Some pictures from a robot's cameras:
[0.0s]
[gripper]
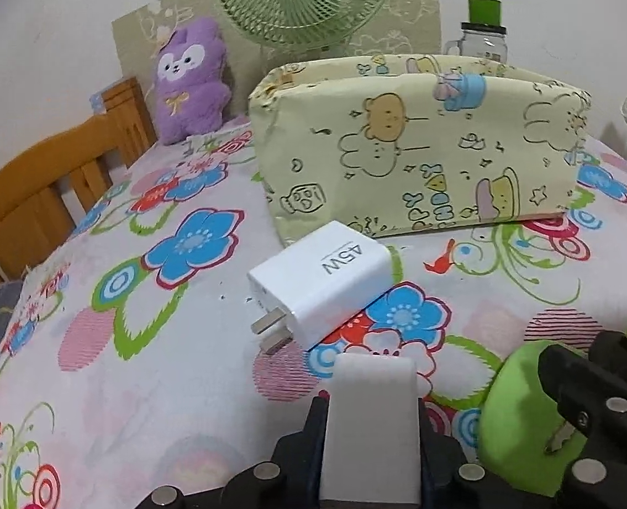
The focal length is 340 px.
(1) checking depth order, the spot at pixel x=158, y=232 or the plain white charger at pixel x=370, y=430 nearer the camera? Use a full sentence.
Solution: Looking at the spot at pixel x=158, y=232 and the plain white charger at pixel x=370, y=430, what sits nearer the lens is the plain white charger at pixel x=370, y=430.
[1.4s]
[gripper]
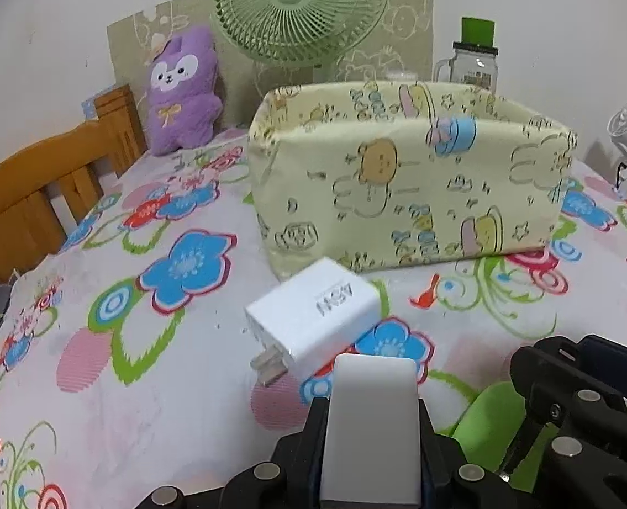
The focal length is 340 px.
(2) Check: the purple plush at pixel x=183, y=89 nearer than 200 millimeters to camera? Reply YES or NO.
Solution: NO
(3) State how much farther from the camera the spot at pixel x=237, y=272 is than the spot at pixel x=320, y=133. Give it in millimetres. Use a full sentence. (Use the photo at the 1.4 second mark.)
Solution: The range offset of the spot at pixel x=237, y=272 beyond the spot at pixel x=320, y=133 is 83 millimeters.
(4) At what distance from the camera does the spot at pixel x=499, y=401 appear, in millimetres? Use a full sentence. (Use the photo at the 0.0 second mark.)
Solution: The camera sees the spot at pixel x=499, y=401 at a depth of 105 millimeters.
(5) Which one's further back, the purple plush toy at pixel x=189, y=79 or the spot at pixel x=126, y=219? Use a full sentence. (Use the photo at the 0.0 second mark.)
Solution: Looking at the purple plush toy at pixel x=189, y=79 and the spot at pixel x=126, y=219, the one further back is the purple plush toy at pixel x=189, y=79.
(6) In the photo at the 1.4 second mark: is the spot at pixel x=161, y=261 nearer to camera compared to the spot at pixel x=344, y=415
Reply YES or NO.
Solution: NO
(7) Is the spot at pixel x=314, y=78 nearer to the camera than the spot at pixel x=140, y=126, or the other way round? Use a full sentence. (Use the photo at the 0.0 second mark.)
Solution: Between the spot at pixel x=140, y=126 and the spot at pixel x=314, y=78, the lens is nearest to the spot at pixel x=314, y=78.
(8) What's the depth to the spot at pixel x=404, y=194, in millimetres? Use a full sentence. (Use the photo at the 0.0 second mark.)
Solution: The estimated depth of the spot at pixel x=404, y=194 from the camera is 180 millimeters.
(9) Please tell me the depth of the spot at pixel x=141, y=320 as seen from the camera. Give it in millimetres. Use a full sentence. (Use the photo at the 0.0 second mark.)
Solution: The spot at pixel x=141, y=320 is at a depth of 192 millimeters.
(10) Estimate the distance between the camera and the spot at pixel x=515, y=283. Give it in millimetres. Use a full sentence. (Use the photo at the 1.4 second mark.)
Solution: Relative to the camera, the spot at pixel x=515, y=283 sits at a depth of 192 millimeters.
